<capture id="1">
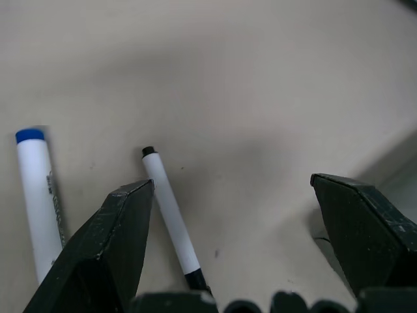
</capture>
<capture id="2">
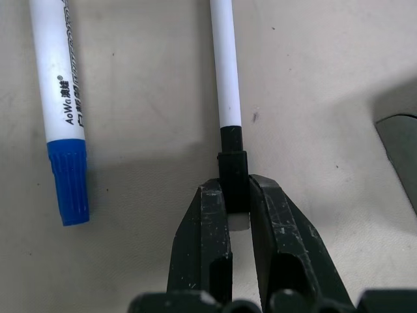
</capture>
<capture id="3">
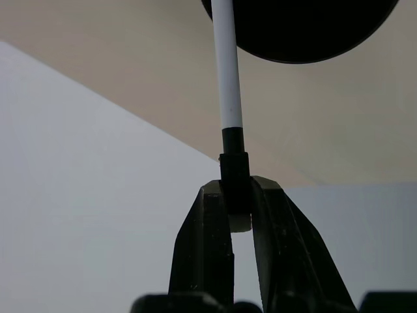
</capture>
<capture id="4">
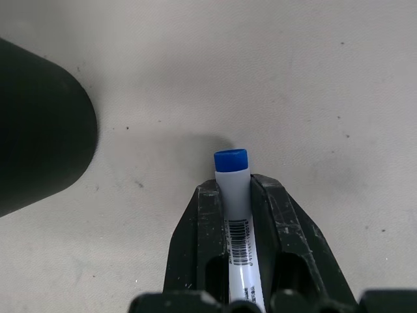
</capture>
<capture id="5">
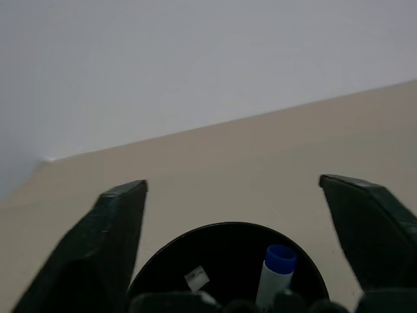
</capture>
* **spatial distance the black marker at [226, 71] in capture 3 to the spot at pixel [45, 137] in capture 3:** 21.5 in.
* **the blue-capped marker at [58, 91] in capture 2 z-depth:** 4.0 in.
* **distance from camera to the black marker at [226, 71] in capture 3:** 3.9 in.
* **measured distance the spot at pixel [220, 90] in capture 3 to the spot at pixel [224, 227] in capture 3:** 2.2 in.
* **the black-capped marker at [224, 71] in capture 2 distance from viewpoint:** 4.2 in.
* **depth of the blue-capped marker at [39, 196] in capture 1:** 5.1 in.
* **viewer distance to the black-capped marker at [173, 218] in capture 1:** 5.4 in.
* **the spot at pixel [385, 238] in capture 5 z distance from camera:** 2.6 in.
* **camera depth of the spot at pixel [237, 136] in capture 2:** 3.9 in.
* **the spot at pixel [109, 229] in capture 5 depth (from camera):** 2.5 in.
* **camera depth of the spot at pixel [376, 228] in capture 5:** 2.7 in.
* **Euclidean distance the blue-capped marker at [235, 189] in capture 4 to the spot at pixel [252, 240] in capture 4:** 0.8 in.
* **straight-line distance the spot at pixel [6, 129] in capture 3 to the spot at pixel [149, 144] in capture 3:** 11.0 in.
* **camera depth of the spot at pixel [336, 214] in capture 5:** 3.6 in.
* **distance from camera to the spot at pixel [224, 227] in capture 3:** 2.8 in.
